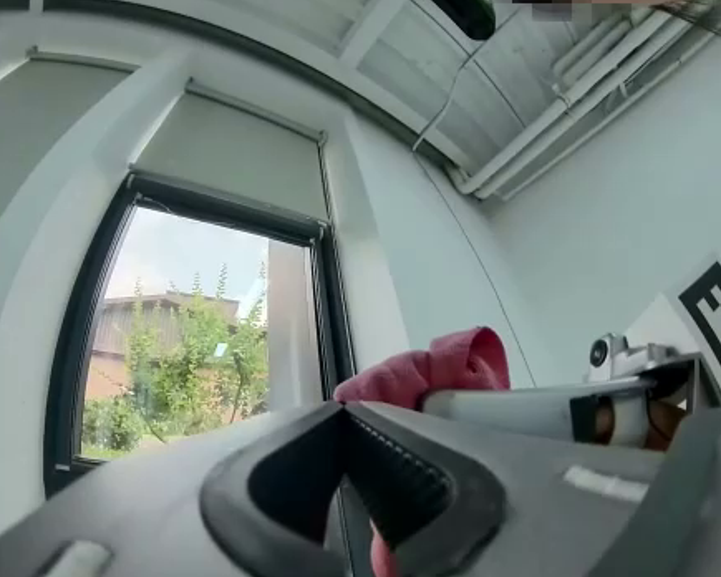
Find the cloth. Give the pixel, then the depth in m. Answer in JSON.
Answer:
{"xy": [430, 368], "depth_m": 0.121}

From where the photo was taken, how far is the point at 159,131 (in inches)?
24.76

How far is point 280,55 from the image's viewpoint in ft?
3.023

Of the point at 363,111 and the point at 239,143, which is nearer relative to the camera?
the point at 239,143

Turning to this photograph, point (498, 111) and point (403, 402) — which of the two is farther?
point (498, 111)

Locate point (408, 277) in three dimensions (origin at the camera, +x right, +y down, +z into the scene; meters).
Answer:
(0.142, -0.031, 0.732)

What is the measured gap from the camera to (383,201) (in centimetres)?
87.9

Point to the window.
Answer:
(179, 334)

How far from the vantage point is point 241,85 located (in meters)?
0.886

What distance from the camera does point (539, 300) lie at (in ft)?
5.247

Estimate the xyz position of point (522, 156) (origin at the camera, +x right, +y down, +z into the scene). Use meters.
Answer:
(1.207, -0.942, 1.538)

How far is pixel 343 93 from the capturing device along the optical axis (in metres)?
1.184

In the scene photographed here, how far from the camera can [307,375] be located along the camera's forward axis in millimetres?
822

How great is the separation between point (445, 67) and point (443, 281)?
140.6 centimetres

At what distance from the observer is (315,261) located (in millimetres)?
900

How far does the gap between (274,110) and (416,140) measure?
0.970 m

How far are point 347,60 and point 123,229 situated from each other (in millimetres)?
1258

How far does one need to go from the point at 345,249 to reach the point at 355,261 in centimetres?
8.3

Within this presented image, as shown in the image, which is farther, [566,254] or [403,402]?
[566,254]
